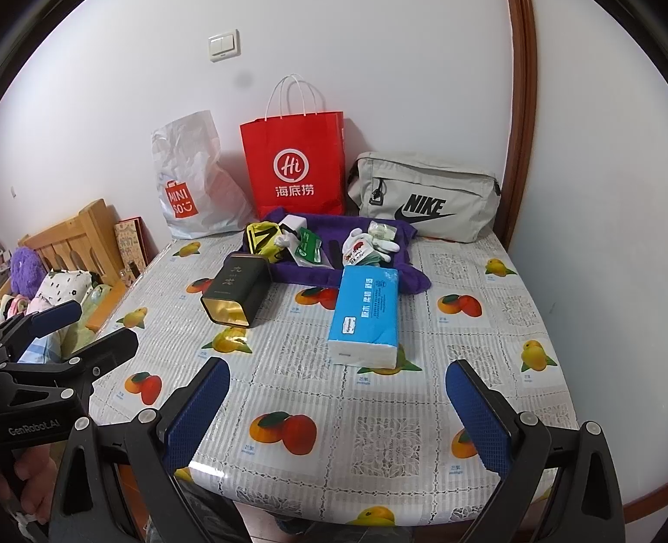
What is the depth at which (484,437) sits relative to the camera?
68 millimetres

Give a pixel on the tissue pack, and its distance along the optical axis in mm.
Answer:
[365,316], 344 mm

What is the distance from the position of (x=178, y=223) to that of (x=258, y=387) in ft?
1.703

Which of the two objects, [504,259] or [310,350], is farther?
[504,259]

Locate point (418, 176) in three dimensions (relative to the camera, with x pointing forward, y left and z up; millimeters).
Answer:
(559, -190, 217)

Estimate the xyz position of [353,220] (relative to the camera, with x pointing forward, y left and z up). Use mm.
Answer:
(615, -46, 119)

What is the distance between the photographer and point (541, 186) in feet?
1.716

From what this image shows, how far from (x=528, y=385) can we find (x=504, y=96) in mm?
719

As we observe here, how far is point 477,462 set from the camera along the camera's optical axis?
0.718ft

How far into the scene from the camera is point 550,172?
1.539 ft

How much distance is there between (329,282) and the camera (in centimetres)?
47.4

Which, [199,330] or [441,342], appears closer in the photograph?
[441,342]

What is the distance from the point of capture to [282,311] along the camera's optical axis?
441mm

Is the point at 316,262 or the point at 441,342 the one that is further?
the point at 316,262

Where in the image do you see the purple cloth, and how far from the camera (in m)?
(415, 276), 0.453 m

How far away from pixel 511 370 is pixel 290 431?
321 millimetres

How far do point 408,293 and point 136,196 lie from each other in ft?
3.230

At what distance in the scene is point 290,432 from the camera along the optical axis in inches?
10.83

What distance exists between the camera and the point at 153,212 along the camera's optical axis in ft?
2.658

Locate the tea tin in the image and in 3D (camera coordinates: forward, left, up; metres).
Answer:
(238,292), at (0.390, 0.147, -0.031)
